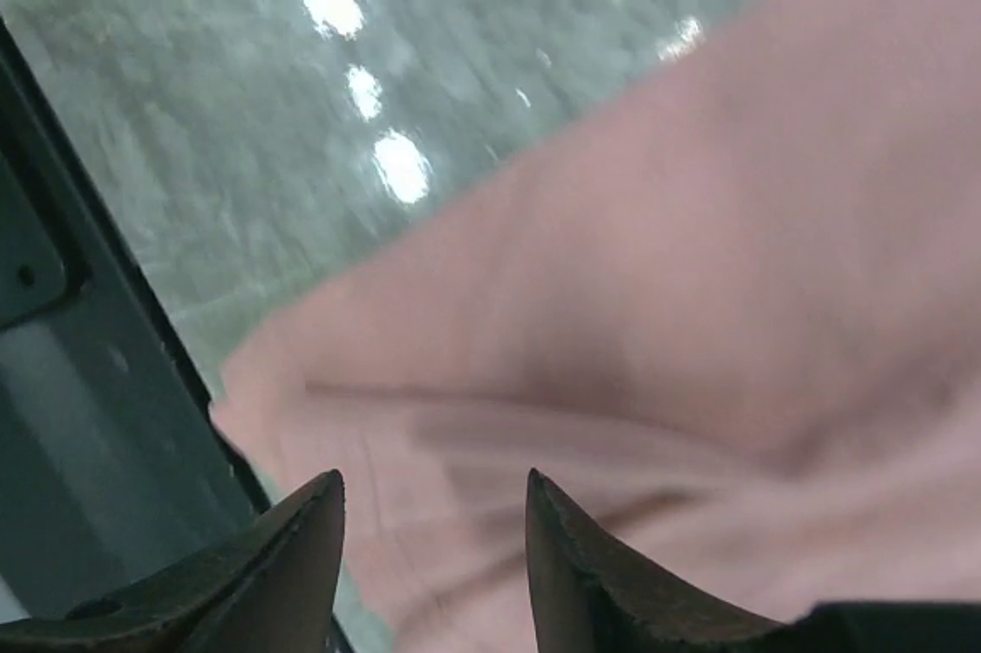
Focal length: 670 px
Q: What lateral offset do the fingertips have to make up to be aligned with the pink cloth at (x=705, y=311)?
A: right 7.5 cm
Q: If we only count the gripper's forward direction, how far is the pink cloth from the fingertips?
A: about 6.1 cm
